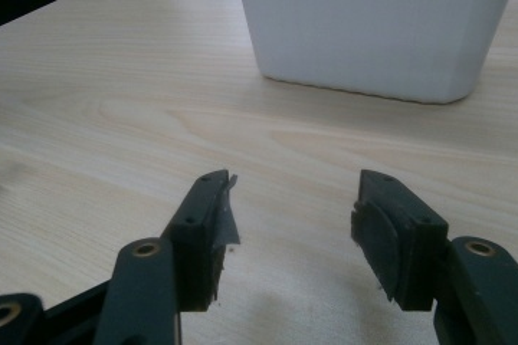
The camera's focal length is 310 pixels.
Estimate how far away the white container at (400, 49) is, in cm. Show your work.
Real size ≈ 13.6 cm
Edges: (255, 51), (487, 51)
Apparent size = 487 − 255 = 232 px
Distance = focal length × real size / apparent size = 310 × 13.6 / 232 = 18.2 cm
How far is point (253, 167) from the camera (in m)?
0.173
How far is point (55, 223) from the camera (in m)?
0.170
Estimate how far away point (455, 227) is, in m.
0.128
